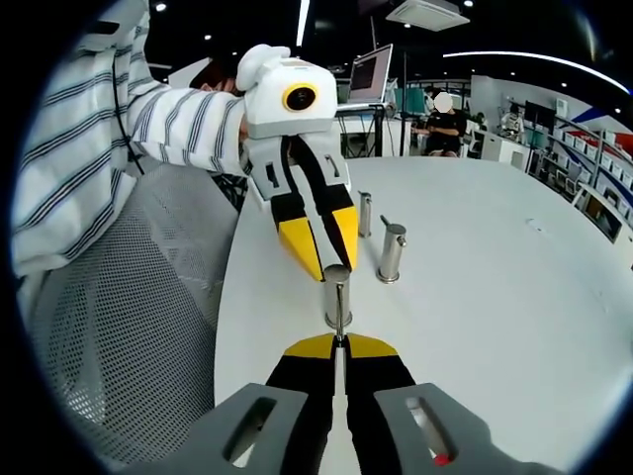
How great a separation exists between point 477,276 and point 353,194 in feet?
0.891

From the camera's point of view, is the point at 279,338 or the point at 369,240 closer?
the point at 279,338

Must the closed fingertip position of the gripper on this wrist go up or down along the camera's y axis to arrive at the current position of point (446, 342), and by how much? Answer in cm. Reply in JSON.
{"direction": "down", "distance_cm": 3.1}

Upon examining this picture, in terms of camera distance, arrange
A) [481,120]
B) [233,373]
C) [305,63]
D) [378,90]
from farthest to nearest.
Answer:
[481,120], [378,90], [233,373], [305,63]

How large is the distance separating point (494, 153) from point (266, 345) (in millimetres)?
3653

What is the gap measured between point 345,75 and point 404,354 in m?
5.654

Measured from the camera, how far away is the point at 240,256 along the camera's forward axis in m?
0.271

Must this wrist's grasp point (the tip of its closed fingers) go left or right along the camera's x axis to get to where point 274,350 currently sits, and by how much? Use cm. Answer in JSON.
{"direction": "left", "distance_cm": 5.4}

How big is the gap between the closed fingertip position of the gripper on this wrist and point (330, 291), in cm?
3.8

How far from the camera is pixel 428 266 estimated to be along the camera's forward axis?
23.8 cm

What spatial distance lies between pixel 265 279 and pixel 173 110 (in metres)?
0.270

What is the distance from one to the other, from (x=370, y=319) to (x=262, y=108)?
0.204 meters

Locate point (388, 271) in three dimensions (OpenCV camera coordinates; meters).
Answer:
(0.061, 0.031, 0.215)

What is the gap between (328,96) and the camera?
13.7 cm

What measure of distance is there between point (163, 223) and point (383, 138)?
2.087m

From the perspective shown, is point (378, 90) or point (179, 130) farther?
point (378, 90)

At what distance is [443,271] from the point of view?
0.748ft

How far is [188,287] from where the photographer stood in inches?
8.29

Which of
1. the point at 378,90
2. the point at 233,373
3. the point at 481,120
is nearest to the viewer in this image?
the point at 233,373

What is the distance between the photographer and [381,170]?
1.703 feet

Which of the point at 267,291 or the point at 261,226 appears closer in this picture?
the point at 267,291

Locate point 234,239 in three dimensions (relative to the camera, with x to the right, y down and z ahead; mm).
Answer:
(-149, -3, 303)

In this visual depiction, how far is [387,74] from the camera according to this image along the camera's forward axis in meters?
0.515

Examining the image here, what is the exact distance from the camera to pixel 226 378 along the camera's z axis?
139 millimetres

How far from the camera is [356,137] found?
228.5 cm

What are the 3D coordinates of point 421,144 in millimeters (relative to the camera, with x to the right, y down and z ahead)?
(1050, -1119, 2068)

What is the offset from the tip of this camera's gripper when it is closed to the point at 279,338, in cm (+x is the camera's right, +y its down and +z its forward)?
(-5.1, 2.8, 5.0)
